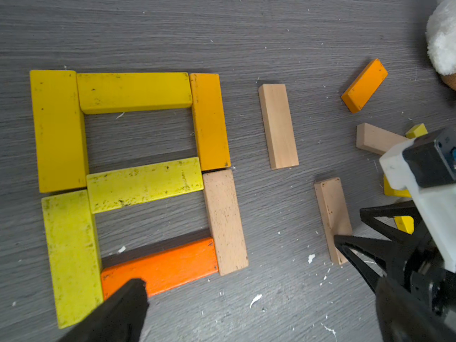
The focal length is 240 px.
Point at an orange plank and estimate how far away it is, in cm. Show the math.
Position in the image: (167, 269)
Opposite edges: (154, 254), (165, 291)
Apparent span = √((165 - 154)² + (291 - 254)²) = 39 px
Actual span ≈ 3.0 cm
Depth = focal length · actual span / apparent span = 240 · 3.0 / 39 = 18.5 cm
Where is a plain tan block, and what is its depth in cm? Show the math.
Position in the image: (280, 139)
Opposite edges: (271, 84), (285, 167)
Apparent span = √((285 - 271)² + (167 - 84)²) = 84 px
Actual span ≈ 8.9 cm
Depth = focal length · actual span / apparent span = 240 · 8.9 / 84 = 25.4 cm
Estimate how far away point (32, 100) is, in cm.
18.3
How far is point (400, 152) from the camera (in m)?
0.182
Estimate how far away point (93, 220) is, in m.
0.190
